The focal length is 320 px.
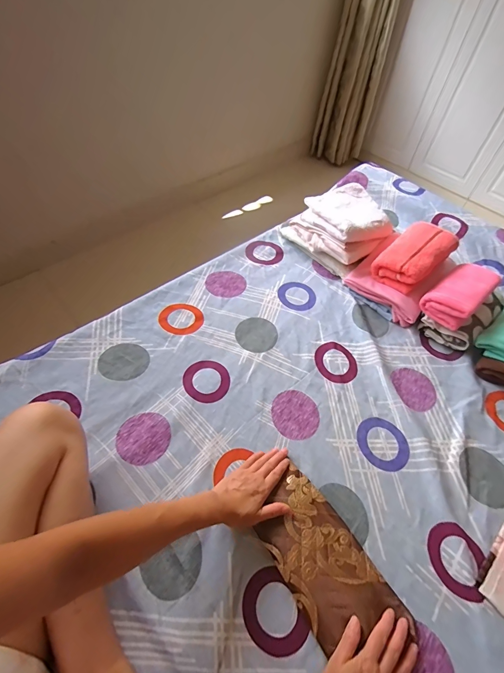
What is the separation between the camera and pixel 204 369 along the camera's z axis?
65.2 cm

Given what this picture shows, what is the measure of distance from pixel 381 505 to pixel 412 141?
5.792 ft

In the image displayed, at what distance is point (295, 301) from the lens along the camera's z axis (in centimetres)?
77.8

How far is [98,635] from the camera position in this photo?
0.383 metres

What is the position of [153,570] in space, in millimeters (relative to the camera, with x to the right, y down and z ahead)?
(-141, 335, 464)

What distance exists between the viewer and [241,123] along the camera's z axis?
166.4 cm

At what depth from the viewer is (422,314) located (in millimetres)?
730

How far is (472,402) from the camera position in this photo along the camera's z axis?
627 mm

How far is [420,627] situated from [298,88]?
6.760 feet

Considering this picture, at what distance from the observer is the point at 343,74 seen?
158.0 centimetres

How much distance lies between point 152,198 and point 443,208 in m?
1.233

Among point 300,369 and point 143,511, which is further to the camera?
point 300,369

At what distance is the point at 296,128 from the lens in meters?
1.781

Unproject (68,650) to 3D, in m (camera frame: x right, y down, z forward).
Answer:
(-0.209, 0.356, 0.368)

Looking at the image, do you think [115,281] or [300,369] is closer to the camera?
[300,369]

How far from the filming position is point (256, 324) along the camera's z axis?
727 mm

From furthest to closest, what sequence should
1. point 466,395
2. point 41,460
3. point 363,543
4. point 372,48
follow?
point 372,48, point 466,395, point 363,543, point 41,460

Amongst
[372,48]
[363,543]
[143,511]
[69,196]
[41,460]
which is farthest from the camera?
[372,48]

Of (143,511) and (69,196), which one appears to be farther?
(69,196)

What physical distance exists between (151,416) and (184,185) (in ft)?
4.554

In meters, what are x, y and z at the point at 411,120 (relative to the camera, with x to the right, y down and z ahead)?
(0.779, -1.057, 1.583)

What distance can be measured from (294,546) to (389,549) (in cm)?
15.2

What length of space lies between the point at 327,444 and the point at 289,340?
22.9cm
